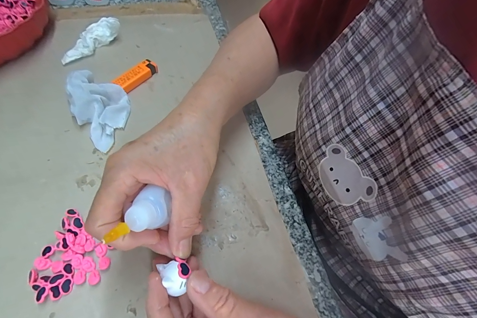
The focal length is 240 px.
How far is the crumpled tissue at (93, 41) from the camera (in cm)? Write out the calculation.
Opposite edges: (61, 60), (120, 24)
Real span ≈ 9.8 cm
Span in the image = √((120 − 61)² + (60 − 24)²) = 69 px
Distance from the camera = focal length × real span ÷ span in the image = 240 × 9.8 ÷ 69 = 34.1 cm
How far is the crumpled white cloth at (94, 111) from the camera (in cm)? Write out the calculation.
Opposite edges: (74, 71), (105, 153)
Real span ≈ 10.3 cm
Span in the image = √((105 − 74)² + (153 − 71)²) = 88 px
Distance from the camera = focal length × real span ÷ span in the image = 240 × 10.3 ÷ 88 = 28.1 cm
